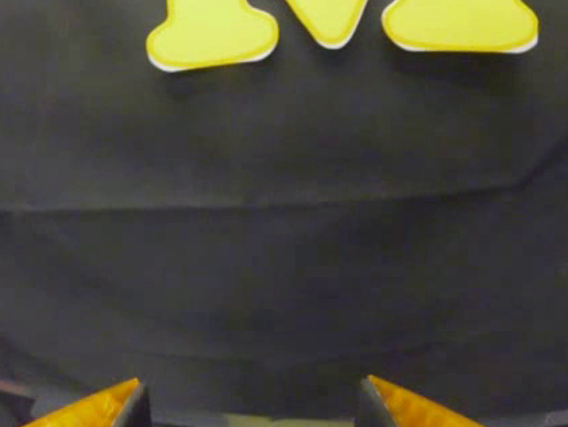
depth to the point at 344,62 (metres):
0.37
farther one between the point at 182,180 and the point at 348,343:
point at 348,343
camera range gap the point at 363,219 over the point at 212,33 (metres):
0.11
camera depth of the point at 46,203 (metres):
0.45
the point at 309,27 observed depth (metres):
0.34
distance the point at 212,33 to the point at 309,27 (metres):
0.08
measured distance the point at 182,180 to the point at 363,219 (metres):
0.19
